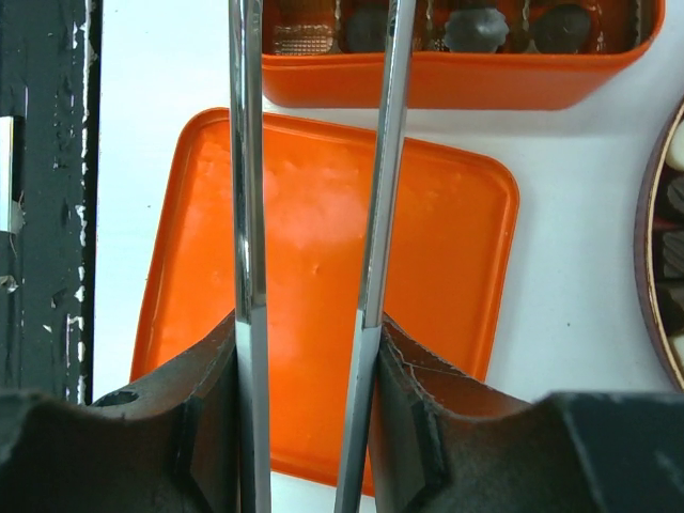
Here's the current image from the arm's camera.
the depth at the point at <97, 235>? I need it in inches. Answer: Depth: 10.3 in.
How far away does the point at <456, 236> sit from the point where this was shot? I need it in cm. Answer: I'd say 25.1 cm.
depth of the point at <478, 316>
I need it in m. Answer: Estimated at 0.250 m.
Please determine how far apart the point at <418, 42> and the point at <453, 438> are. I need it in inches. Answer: Somewhere around 9.0 in.
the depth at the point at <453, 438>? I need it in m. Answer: Looks like 0.051 m.
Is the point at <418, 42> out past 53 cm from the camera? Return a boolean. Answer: false
